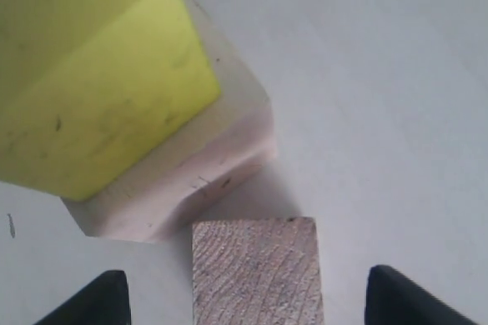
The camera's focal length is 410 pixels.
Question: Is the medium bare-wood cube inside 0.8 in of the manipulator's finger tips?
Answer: no

